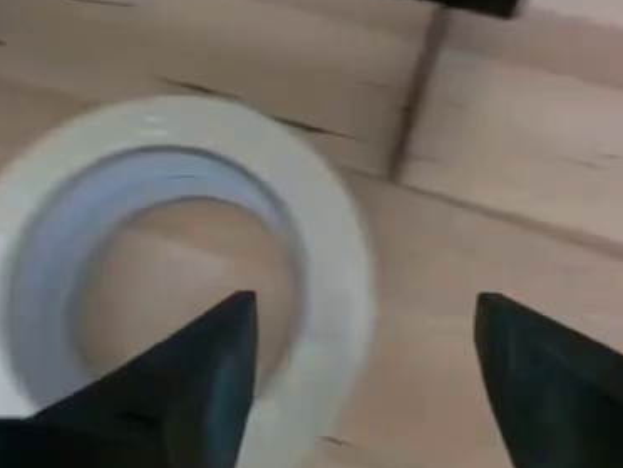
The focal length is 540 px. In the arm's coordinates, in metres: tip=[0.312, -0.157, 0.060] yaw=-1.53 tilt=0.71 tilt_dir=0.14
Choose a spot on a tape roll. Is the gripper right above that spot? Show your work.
Tape roll: at (153, 153)
Spot straight below the gripper: (369, 330)
Gap right in the picture ≈ -0.061 m
Gap up in the picture ≈ 0.051 m
Picture right, in the arm's axes = (cos(yaw), sin(yaw)) = (cos(-1.53), sin(-1.53)) = (0.041, -0.999)
Picture up, in the arm's axes = (-sin(yaw), cos(yaw)) = (0.999, 0.041)
Move = gap right × picture right + gap up × picture up = -0.061 × (0.041, -0.999) + 0.051 × (0.999, 0.041) = (0.048, 0.063) m
Goal = tip + move = (0.312, -0.157) + (0.048, 0.063) = (0.360, -0.094) m
Distance to move = √(0.048² + 0.063²) = 0.079 m
Lined up (within 0.02 m)? 0.079 ≥ 0.02, so no
